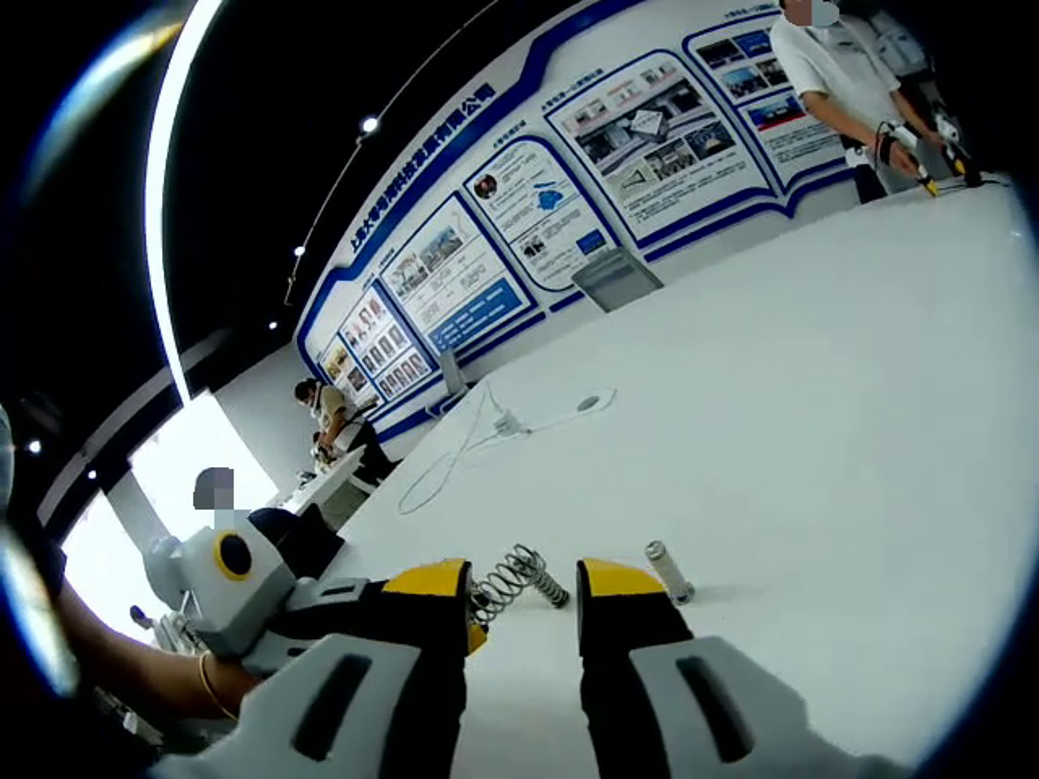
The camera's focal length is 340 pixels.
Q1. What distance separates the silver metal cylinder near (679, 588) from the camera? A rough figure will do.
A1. I'd estimate 7 inches.

